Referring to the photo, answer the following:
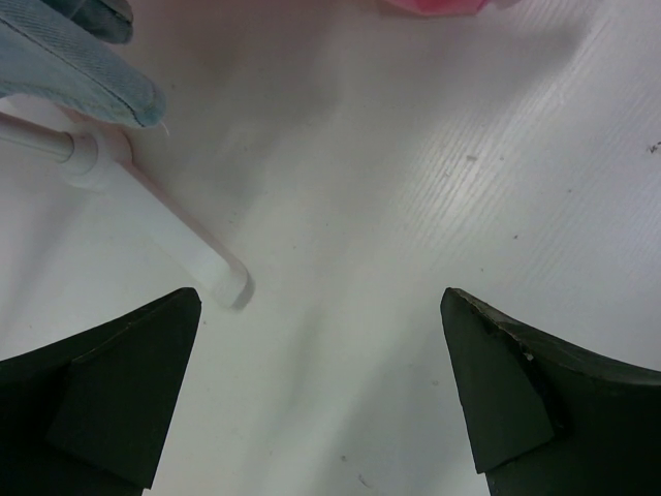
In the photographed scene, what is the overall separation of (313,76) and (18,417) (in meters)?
0.297

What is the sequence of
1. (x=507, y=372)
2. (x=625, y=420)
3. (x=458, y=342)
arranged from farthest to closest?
(x=458, y=342) > (x=507, y=372) > (x=625, y=420)

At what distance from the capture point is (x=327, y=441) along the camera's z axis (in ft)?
1.031

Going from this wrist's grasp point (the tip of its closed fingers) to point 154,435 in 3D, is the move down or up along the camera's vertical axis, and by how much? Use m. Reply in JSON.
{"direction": "down", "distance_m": 0.037}

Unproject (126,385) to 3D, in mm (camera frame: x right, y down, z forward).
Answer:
(-51, 34, 100)

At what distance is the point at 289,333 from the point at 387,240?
106 millimetres

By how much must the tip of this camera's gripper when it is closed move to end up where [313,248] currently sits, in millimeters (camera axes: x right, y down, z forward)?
(-9, -16, 167)

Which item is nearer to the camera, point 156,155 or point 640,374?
point 640,374

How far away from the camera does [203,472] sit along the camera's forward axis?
343 millimetres

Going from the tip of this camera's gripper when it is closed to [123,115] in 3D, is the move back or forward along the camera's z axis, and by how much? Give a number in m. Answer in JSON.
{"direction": "forward", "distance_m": 0.025}

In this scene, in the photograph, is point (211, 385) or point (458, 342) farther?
point (211, 385)

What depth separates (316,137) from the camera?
0.315 m

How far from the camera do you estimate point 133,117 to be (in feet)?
0.566

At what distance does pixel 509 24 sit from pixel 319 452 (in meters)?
0.341

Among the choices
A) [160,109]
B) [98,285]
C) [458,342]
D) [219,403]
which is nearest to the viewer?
[458,342]

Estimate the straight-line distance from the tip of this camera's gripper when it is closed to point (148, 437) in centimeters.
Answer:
6.9

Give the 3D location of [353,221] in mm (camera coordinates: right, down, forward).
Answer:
(16, -20, 308)

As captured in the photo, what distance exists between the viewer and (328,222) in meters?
0.313

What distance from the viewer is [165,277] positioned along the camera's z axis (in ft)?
1.156

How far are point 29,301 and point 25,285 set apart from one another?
0.63 inches

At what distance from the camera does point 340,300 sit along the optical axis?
1.020 ft

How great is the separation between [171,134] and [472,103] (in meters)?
0.243

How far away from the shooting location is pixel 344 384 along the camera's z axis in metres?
0.311

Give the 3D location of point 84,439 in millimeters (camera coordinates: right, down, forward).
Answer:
(-52, 40, 84)

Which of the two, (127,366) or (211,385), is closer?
(127,366)

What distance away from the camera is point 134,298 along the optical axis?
0.361 meters

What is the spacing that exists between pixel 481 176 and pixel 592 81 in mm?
90
